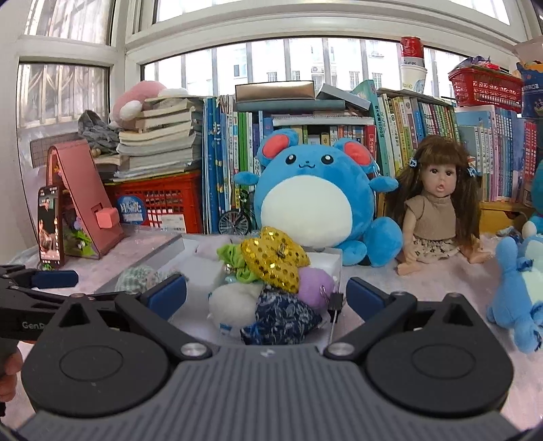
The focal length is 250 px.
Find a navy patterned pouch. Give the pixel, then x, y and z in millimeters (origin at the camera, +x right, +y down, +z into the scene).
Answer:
(278, 315), at (10, 94, 227)

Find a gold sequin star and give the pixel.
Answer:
(272, 260)

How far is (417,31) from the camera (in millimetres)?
469

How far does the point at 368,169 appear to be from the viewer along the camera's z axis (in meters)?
0.390

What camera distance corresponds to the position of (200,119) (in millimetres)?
511

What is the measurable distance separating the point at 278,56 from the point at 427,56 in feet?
1.597

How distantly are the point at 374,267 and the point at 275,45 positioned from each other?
2.291ft

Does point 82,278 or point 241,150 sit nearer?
point 82,278

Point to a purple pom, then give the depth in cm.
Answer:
(316, 285), 29.1 cm

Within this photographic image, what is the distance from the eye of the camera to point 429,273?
348 millimetres

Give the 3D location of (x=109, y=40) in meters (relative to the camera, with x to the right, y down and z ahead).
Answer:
(-0.550, -0.606, 0.582)

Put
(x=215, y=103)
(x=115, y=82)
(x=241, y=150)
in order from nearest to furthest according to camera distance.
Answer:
(x=215, y=103), (x=241, y=150), (x=115, y=82)

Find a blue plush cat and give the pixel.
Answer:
(519, 295)

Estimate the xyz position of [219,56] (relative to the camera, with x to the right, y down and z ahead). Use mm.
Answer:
(-162, -530, 706)

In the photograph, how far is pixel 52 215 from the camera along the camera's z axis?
366 millimetres

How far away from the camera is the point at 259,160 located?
18.44 inches

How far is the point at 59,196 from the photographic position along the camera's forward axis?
370 mm

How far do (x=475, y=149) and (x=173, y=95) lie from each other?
68.1 centimetres

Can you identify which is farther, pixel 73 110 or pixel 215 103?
pixel 73 110

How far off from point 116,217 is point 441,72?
0.995 meters

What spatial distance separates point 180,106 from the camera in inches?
18.79
